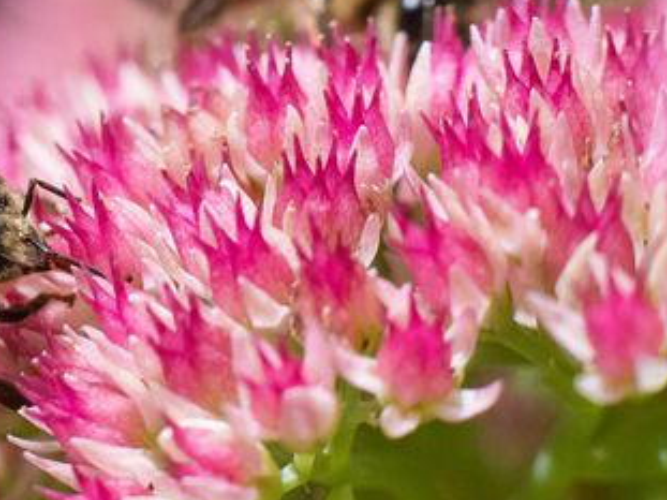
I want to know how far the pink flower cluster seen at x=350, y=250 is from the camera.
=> Maybe 11.9 cm.
